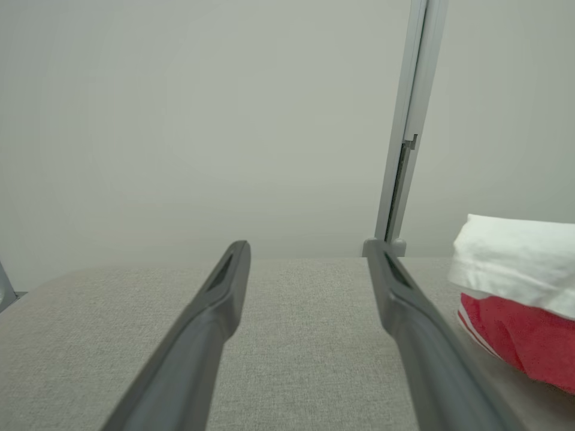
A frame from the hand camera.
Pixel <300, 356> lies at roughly twenty-five centimetres from the camera.
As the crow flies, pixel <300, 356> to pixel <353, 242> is fifty-five centimetres.
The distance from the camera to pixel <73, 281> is forty centimetres.
